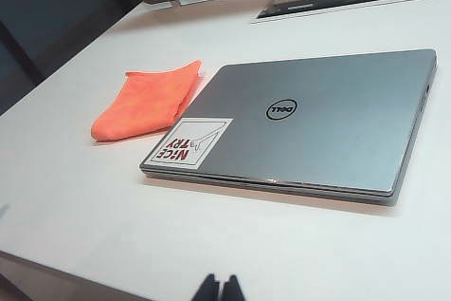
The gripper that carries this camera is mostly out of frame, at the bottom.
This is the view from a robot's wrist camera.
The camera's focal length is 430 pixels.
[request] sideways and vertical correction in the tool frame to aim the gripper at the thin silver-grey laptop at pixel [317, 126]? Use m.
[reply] right 0.063, down 0.172
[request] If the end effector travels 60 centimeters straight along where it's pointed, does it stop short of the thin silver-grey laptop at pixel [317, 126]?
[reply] no
